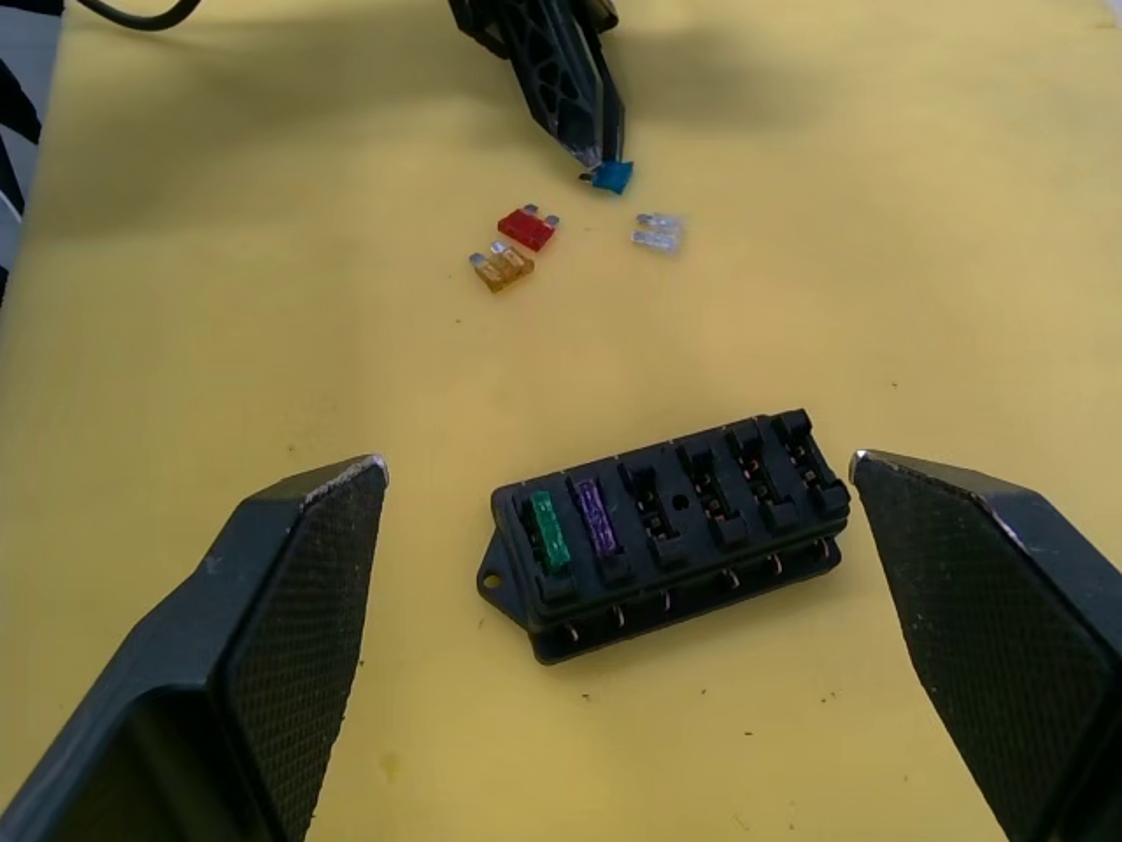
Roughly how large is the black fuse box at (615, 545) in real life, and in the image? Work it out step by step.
Actual span ~ 10.2 cm
Edge pixels: (479, 591), (831, 474)
Apparent span = sqrt((831 - 479)**2 + (591 - 474)**2) = 371 px
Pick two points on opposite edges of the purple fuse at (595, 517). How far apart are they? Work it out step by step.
Actual span ~ 2.0 cm
Edge pixels: (583, 481), (609, 554)
Apparent span = sqrt((609 - 583)**2 + (554 - 481)**2) = 77 px
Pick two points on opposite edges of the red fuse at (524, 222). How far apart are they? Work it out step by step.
Actual span ~ 1.8 cm
Edge pixels: (509, 214), (551, 237)
Apparent span = sqrt((551 - 509)**2 + (237 - 214)**2) = 48 px
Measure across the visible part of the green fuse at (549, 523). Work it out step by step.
Actual span ~ 2.1 cm
Edge pixels: (542, 492), (560, 571)
Apparent span = sqrt((560 - 542)**2 + (571 - 492)**2) = 81 px
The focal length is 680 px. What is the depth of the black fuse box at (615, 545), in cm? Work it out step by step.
Depth = focal length * actual span / apparent span = 680 * 10.2 / 371 = 18.7 cm
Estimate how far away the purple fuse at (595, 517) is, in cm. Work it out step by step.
Depth = focal length * actual span / apparent span = 680 * 2.0 / 77 = 17.7 cm
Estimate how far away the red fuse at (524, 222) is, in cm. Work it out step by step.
Depth = focal length * actual span / apparent span = 680 * 1.8 / 48 = 25.5 cm
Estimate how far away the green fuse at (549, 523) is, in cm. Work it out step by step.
Depth = focal length * actual span / apparent span = 680 * 2.1 / 81 = 17.6 cm
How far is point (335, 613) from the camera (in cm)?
8.3
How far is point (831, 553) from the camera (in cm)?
19.0
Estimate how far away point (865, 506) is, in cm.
10.5
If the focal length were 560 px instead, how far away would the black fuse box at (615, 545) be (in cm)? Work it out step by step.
Depth = focal length * actual span / apparent span = 560 * 10.2 / 371 = 15.4 cm
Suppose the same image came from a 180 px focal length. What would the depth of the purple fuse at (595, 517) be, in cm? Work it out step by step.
Depth = focal length * actual span / apparent span = 180 * 2.0 / 77 = 4.7 cm
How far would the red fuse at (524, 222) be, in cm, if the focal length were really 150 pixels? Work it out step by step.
Depth = focal length * actual span / apparent span = 150 * 1.8 / 48 = 5.6 cm
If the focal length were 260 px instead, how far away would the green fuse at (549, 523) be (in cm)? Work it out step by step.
Depth = focal length * actual span / apparent span = 260 * 2.1 / 81 = 6.7 cm
